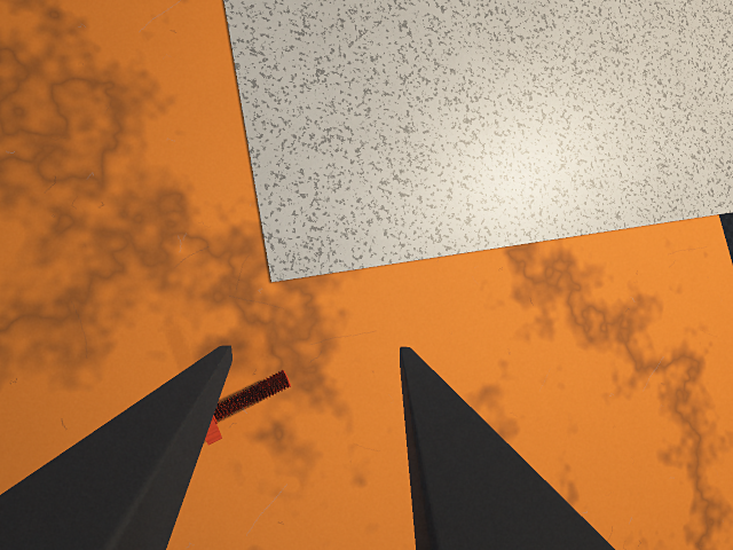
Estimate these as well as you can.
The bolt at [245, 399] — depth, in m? 0.20 meters
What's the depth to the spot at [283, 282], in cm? 22 centimeters
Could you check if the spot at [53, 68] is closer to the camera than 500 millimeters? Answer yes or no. Yes
